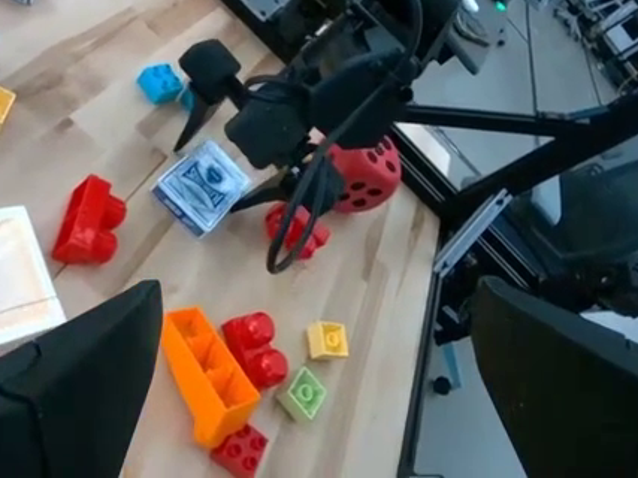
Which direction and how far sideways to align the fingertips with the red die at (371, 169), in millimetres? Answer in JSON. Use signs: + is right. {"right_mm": 100}
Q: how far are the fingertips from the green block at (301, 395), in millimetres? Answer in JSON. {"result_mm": 332}
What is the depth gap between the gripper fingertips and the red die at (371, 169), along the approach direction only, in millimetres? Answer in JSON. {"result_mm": 426}
